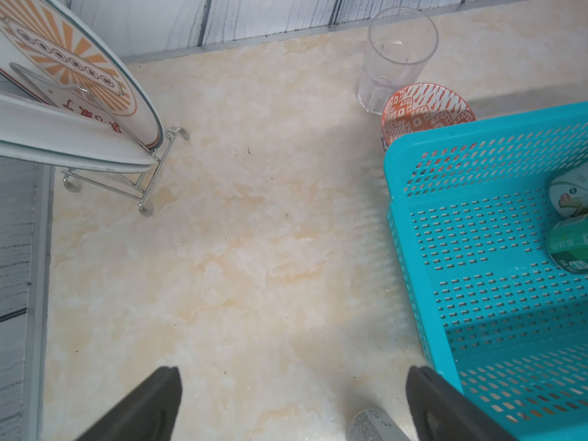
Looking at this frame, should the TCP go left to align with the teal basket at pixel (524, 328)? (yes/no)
no
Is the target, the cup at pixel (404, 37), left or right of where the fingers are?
right
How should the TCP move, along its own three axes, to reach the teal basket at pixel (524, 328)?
right by 28.4cm; down by 14.0cm; forward by 15.0cm
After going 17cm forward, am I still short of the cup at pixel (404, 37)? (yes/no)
yes
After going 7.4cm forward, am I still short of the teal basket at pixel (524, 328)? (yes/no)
yes
